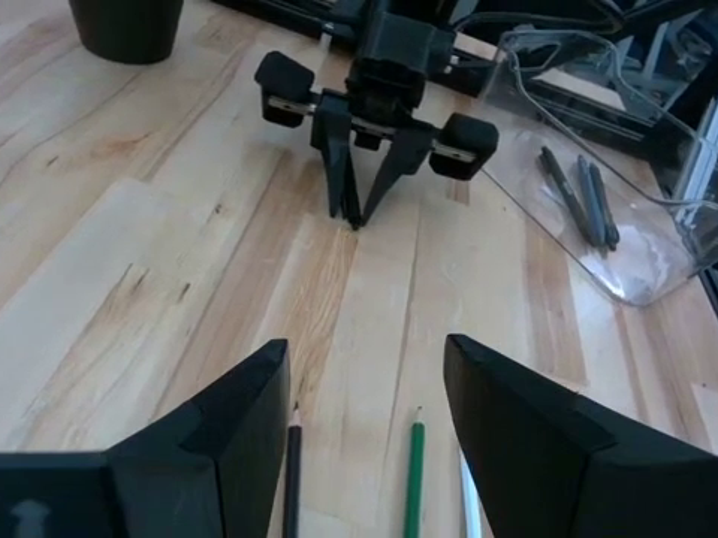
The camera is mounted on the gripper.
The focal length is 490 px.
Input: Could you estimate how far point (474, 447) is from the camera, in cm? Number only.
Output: 9.1
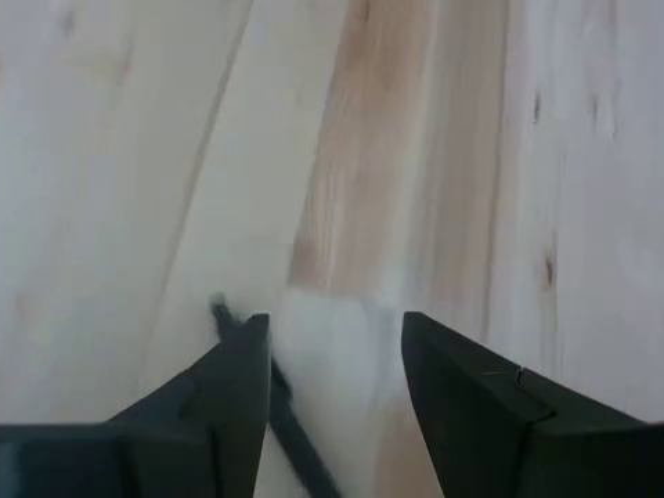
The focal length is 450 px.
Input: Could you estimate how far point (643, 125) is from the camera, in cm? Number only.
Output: 21.5
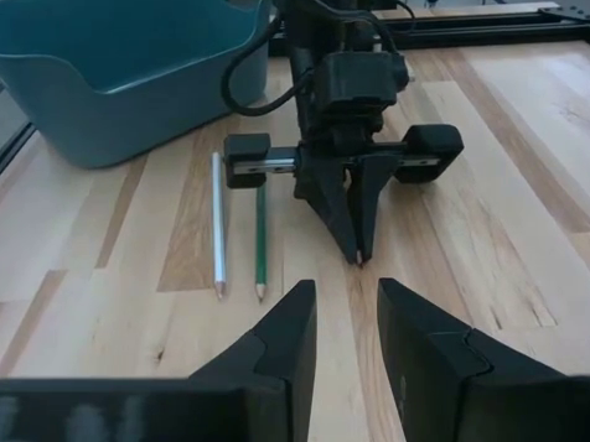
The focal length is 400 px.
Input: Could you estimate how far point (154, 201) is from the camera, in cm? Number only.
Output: 36.0
